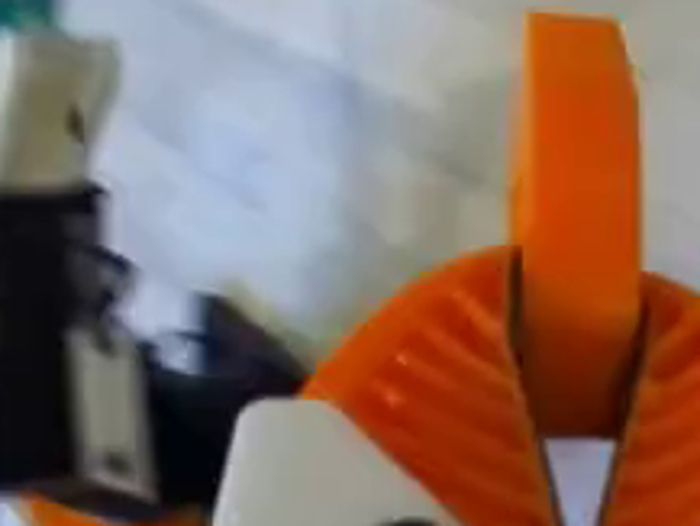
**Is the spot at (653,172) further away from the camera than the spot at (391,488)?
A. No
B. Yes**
B. Yes

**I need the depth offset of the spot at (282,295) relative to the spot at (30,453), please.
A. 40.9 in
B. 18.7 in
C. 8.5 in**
C. 8.5 in

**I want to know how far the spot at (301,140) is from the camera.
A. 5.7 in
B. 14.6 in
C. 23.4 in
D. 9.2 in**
C. 23.4 in

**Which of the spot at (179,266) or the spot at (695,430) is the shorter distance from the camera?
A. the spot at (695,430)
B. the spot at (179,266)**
A. the spot at (695,430)

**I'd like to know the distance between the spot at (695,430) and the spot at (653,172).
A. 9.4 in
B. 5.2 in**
A. 9.4 in

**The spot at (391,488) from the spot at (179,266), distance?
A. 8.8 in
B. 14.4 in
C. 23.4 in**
C. 23.4 in

